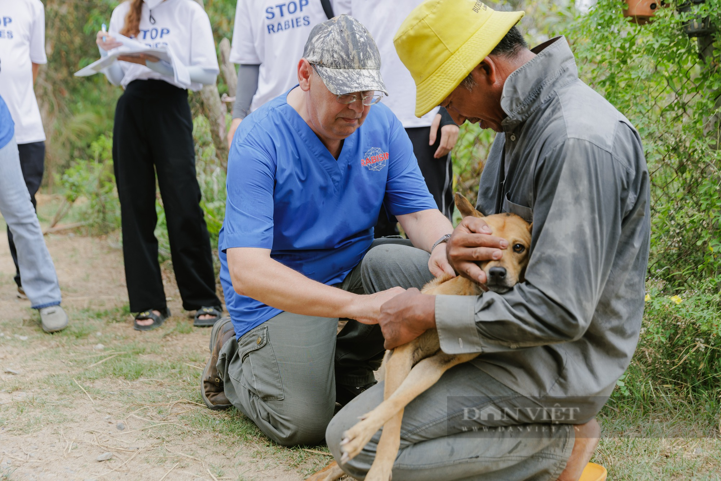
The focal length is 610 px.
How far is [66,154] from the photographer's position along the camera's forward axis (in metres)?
11.4

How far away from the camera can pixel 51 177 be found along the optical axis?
11.3 metres

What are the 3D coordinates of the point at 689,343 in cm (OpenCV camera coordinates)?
(160, 50, 294)

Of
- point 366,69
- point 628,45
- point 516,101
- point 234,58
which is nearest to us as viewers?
point 516,101

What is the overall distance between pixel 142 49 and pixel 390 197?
6.85 feet

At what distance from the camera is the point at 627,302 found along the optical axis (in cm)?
209

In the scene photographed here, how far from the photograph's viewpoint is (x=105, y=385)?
11.5 feet

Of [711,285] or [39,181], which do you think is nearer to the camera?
[711,285]

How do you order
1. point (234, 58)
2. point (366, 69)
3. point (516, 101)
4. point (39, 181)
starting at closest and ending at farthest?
point (516, 101) → point (366, 69) → point (234, 58) → point (39, 181)

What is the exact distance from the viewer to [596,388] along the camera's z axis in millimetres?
2092

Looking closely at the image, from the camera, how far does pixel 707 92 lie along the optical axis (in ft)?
9.91

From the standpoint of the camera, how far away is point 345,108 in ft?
8.88

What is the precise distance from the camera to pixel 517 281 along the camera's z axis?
6.69ft

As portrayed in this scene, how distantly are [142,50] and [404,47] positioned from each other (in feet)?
8.10

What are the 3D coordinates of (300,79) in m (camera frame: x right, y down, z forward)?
(-0.28, -0.75, 2.83)

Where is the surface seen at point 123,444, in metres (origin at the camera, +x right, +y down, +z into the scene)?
(-1.10, 0.95, 2.82)

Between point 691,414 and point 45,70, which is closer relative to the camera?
point 691,414

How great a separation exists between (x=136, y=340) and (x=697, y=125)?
12.4ft

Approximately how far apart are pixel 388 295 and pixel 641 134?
167 cm

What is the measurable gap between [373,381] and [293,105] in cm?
153

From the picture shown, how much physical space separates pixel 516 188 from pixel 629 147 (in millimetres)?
444

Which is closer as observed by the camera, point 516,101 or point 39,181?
point 516,101

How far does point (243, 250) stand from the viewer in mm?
2604
